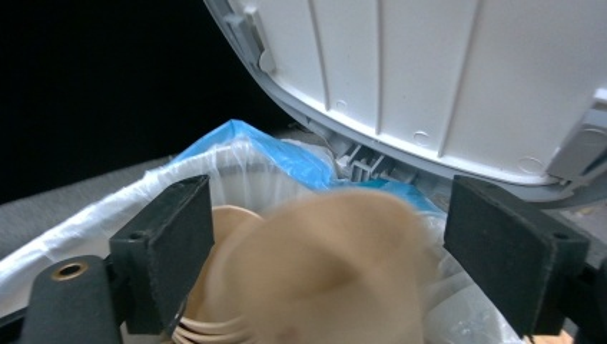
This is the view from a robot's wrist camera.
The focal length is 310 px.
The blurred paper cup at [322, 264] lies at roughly 14.8 cm from the camera.
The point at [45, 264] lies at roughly 14.3 cm from the camera.
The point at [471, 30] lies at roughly 9.4 cm from the camera.
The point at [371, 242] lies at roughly 14.0 cm from the camera.
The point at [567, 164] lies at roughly 9.2 cm from the camera.
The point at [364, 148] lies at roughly 17.0 cm from the camera.
